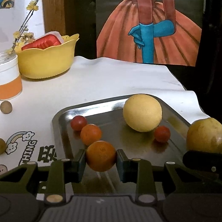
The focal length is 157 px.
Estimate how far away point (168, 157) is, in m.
0.193
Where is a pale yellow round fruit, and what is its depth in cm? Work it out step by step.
Pixel: (142, 112)
Edge pixels: (122, 113), (162, 113)
Span in the image = 162 − 122 = 40 px
Real span ≈ 5.9 cm
Distance = focal length × real span ÷ span in the image = 157 × 5.9 ÷ 40 = 23.2 cm
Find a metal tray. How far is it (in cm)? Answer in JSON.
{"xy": [127, 144], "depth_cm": 21.7}
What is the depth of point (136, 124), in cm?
21.8
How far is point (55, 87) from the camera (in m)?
0.375
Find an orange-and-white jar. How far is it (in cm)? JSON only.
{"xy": [4, 78], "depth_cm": 29.8}
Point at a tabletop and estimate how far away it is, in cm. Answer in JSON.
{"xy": [99, 82], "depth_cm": 39.0}
